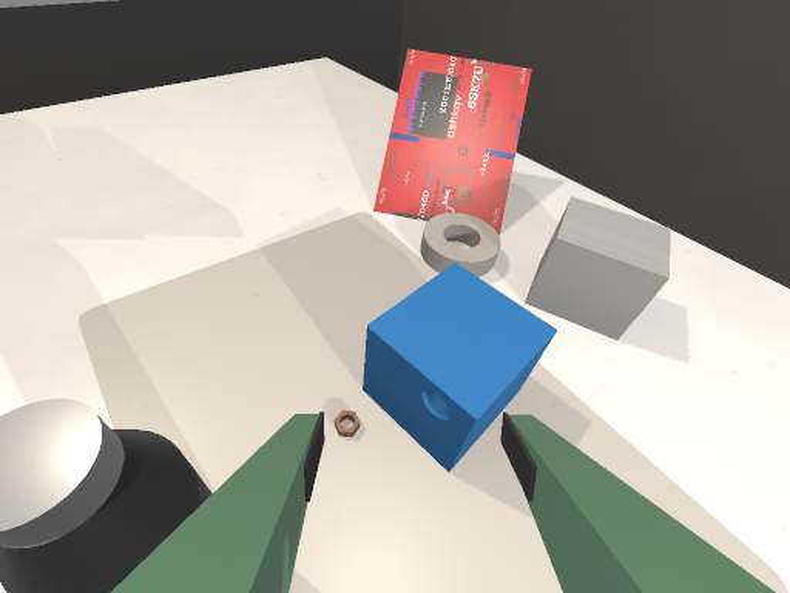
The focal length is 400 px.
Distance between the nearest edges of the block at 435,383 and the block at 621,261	7.3 cm
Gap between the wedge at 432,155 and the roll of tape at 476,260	0.6 cm
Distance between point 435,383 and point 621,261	16.1 cm
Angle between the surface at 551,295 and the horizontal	90°
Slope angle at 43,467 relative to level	0°
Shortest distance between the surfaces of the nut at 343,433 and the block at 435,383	1.5 cm
